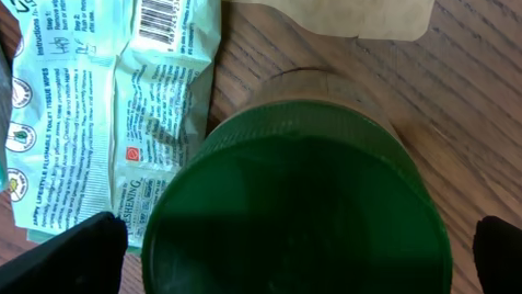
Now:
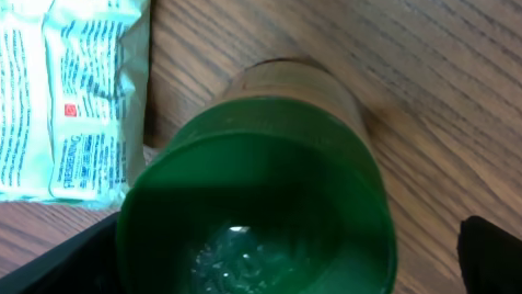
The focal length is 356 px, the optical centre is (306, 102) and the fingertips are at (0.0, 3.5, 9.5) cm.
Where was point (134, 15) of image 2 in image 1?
[204, 62]
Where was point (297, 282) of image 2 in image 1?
out of view
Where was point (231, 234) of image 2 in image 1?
out of view
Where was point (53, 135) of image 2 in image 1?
[113, 179]
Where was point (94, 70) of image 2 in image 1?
[161, 115]
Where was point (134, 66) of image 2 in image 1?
[197, 111]
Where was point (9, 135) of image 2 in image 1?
[68, 177]
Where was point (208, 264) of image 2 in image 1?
out of view
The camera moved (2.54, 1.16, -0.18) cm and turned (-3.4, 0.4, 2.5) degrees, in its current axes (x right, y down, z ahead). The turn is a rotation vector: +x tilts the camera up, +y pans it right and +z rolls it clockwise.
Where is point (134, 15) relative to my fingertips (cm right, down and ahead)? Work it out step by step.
In image 1: (204, 62)
Lens distortion: small
Corrected for the turn = (204, 62) rotated by (3.4, -0.4, -2.5) degrees = (198, 45)
Disparity in x = 198 − 134 = 64 px
Pixels from centre = 198 − 306 = -108 px
Depth = (focal length × move right − pixels from centre × move ahead) / disparity = (356 × 2.54 − (-108) × (-0.18)) / 64 = (904.24 − 19.44) / 64 = 884.8 / 64 = 13.8 cm
Right of the camera = (x − centre x) × depth / focal length = (134 − 306) × 13.8 / 356 = -6.7 cm
Down from the camera = (y − centre y) × depth / focal length = (15 − 102) × 13.8 / 356 = -3.4 cm
From the fingertips = (right, down, depth) − fingertips = (-6.7, -3.4, 13.8) − (0.0, 3.5, 9.5) = (-6.7, -6.9, 4.3) cm
Would the fingertips close on that exact spot? no
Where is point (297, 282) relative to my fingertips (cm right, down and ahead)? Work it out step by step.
In image 1: out of view, so can't triangulate
Estimated depth ≈ 8.0 cm
Right of the camera = (x − centre x) × depth / focal length = (297 − 306) × 8.0 / 356 = -0.2 cm
Down from the camera = (y − centre y) × depth / focal length = (282 − 102) × 8.0 / 356 = 4.0 cm
From the fingertips = (right, down, depth) − fingertips = (-0.2, 4.0, 8.0) − (0.0, 3.5, 9.5) = (-0.2, 0.5, -1.5) cm
Would the fingertips close on that exact spot? yes
